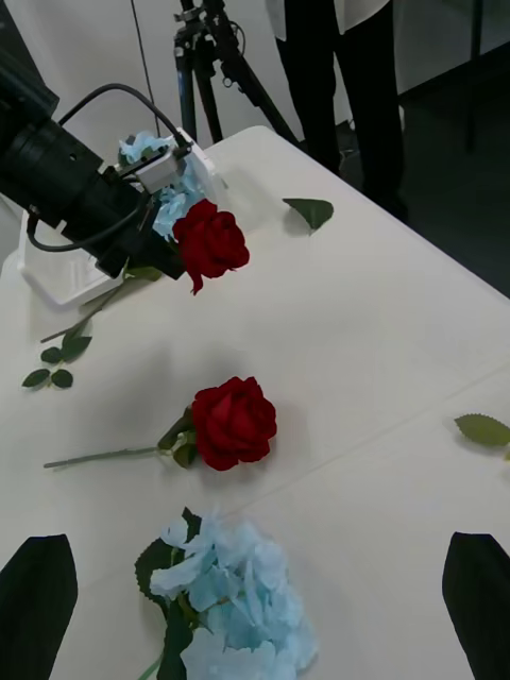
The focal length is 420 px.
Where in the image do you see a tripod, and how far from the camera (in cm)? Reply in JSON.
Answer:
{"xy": [214, 52], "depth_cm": 112.0}

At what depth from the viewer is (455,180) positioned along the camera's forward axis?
71.82 inches

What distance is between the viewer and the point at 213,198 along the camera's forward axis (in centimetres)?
74.1

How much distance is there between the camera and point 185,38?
1.07 meters

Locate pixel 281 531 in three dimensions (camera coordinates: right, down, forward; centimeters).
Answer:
(3.0, 17.9, 39.2)

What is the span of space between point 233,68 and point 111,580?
1.14m

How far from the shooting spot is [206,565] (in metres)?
0.31

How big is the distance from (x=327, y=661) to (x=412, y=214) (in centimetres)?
177.1

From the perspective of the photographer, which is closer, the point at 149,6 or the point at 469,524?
the point at 469,524

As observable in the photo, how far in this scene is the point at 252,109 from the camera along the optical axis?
2.30 metres

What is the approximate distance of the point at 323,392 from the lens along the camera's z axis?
47.6cm

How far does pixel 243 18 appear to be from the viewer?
203.2cm

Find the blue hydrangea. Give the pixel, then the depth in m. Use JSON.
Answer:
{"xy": [227, 596], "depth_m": 0.299}

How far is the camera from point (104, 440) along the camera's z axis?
1.771ft

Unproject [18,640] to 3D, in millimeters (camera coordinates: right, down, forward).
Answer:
(-42, 55, 76)

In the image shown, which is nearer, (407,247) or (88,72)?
(407,247)

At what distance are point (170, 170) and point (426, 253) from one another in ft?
1.18

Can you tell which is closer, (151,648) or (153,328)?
(151,648)

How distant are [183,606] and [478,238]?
1663 millimetres
